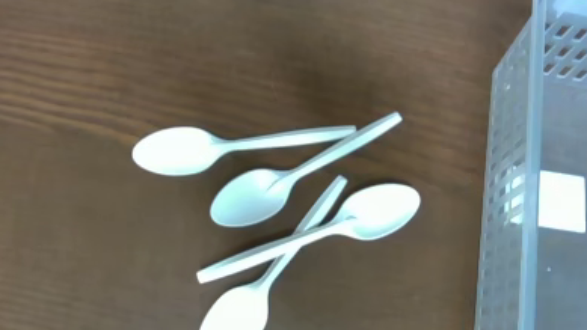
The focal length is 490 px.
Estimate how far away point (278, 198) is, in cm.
35.8
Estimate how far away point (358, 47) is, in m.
0.398
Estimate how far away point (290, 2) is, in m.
0.405
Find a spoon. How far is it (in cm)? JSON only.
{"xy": [252, 196], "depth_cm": 35.5}
